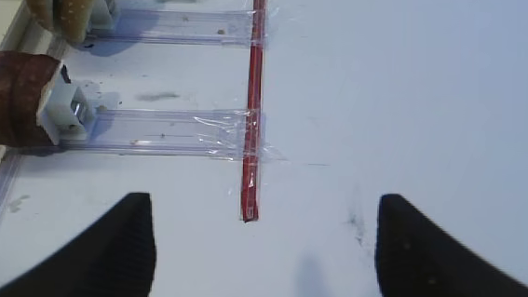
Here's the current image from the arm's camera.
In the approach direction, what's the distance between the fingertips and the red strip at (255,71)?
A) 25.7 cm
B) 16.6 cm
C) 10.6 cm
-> A) 25.7 cm
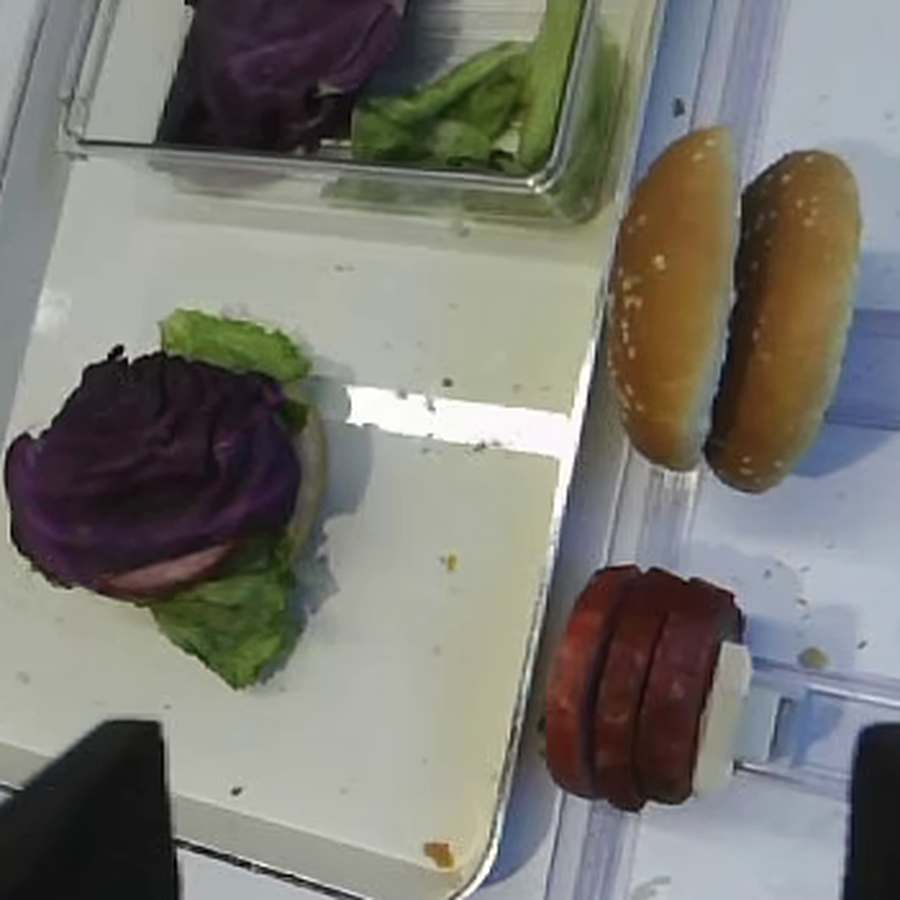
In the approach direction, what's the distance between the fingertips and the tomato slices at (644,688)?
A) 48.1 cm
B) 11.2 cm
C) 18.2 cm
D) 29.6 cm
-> C) 18.2 cm
